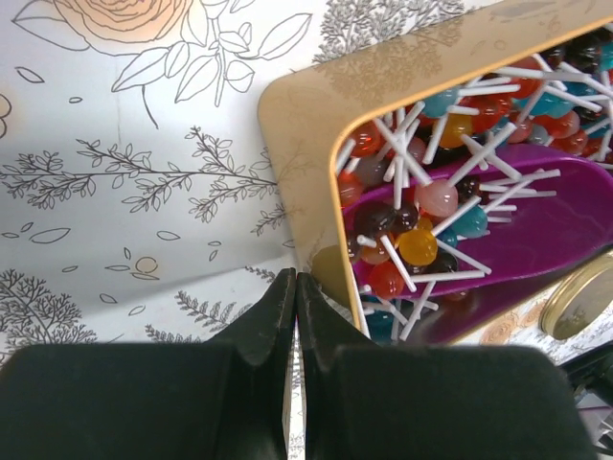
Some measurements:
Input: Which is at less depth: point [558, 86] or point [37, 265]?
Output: Point [37, 265].
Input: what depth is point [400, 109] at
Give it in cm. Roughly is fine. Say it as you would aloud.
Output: Twelve centimetres.
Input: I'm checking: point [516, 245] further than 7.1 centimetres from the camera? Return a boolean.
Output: True
